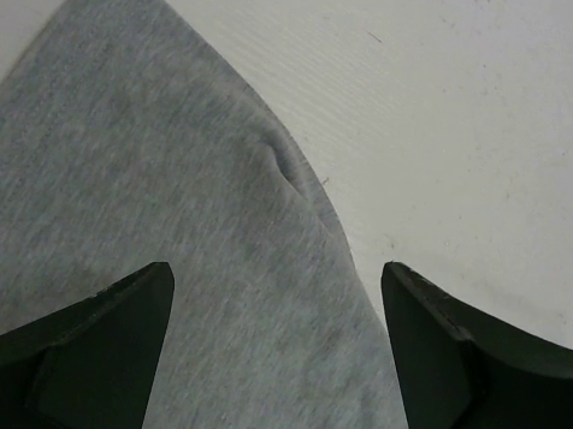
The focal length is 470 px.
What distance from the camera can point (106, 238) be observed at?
0.177 metres

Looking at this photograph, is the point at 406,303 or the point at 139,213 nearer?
the point at 406,303

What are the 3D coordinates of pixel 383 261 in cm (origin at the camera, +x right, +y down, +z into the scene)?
(5.1, 2.5, 24.8)

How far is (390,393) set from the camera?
0.245m

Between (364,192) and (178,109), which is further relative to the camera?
(364,192)

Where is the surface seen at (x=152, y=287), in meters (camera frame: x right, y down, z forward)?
(-0.037, 0.020, 0.130)

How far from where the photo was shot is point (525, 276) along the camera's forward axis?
0.313 metres

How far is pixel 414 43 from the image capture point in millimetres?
269

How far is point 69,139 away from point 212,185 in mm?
58

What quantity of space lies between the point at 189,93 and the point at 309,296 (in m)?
0.107

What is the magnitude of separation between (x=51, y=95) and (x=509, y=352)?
6.61 inches

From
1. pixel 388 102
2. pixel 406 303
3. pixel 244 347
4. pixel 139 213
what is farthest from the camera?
pixel 388 102

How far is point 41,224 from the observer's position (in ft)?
0.546

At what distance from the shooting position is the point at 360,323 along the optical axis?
237 mm

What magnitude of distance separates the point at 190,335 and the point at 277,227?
0.061 meters

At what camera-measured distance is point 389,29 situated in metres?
0.259

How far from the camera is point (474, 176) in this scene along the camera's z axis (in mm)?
290

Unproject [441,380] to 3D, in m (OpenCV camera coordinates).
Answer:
(0.030, 0.032, 0.091)

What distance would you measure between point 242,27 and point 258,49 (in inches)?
0.47

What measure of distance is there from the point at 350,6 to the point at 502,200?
0.157 metres

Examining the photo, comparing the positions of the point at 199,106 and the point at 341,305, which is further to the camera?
the point at 341,305

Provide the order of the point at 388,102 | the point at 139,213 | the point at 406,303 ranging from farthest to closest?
the point at 388,102, the point at 139,213, the point at 406,303

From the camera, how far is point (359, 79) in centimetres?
24.6
